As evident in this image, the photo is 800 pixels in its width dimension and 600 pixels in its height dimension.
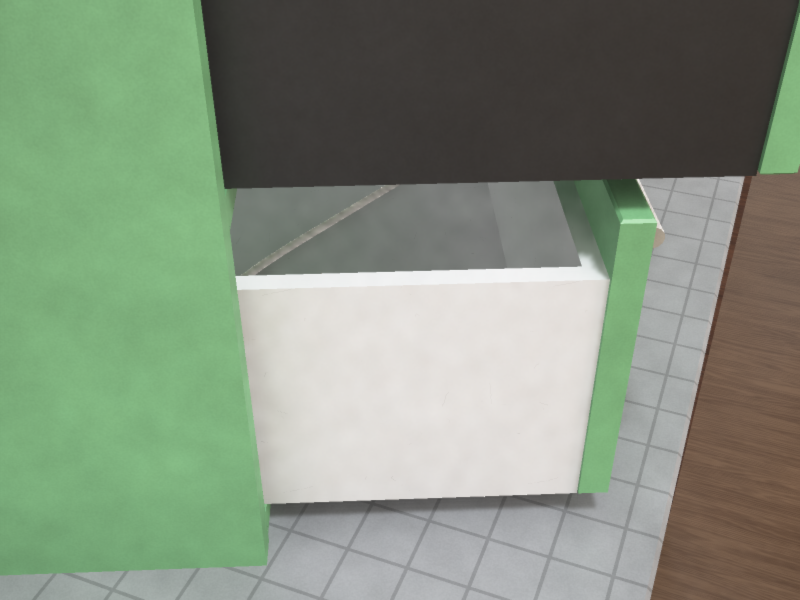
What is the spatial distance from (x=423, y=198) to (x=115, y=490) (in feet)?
0.92

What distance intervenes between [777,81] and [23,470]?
28.1 cm

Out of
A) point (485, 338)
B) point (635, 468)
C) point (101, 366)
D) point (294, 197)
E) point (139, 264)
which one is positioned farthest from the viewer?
point (294, 197)

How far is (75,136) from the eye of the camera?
0.27 m

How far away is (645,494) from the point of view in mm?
412

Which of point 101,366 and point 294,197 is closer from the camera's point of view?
point 101,366

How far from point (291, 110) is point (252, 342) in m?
0.09

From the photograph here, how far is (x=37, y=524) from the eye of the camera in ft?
1.19

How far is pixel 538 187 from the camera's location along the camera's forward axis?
41.9cm

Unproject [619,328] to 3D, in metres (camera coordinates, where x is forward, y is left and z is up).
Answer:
(0.343, -0.077, -0.010)

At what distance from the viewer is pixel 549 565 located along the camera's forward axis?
383mm

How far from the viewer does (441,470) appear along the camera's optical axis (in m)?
0.39

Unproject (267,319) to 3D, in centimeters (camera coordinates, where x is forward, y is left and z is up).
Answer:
(33.6, 4.5, -0.7)

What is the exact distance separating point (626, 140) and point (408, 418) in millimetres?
132

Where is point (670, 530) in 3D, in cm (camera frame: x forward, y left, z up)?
(136.1, -37.6, -32.0)

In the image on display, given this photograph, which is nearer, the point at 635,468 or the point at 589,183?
the point at 589,183

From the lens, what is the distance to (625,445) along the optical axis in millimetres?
435

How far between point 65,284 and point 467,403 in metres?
0.15

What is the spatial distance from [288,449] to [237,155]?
0.416 ft

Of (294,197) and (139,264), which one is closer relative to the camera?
(139,264)

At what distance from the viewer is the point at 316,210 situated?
1.852ft

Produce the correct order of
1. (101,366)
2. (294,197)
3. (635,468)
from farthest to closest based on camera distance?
1. (294,197)
2. (635,468)
3. (101,366)

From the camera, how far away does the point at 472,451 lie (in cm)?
37.9
